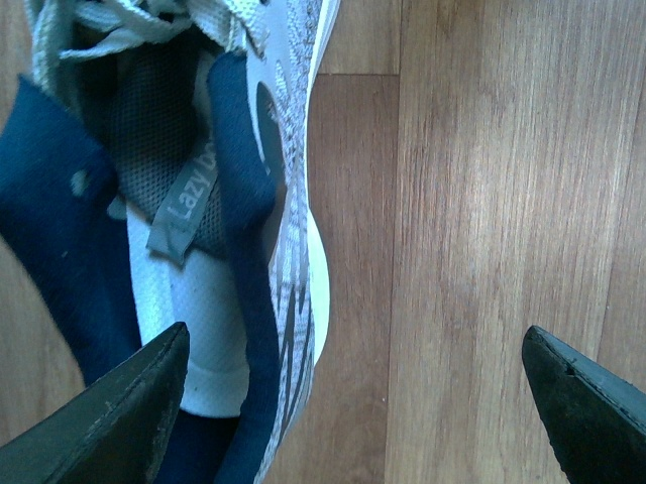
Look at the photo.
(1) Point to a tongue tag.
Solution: (187, 207)
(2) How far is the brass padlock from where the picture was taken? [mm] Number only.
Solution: No brass padlock visible.
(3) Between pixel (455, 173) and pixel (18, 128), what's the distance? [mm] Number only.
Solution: 162
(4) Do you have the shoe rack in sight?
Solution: No.
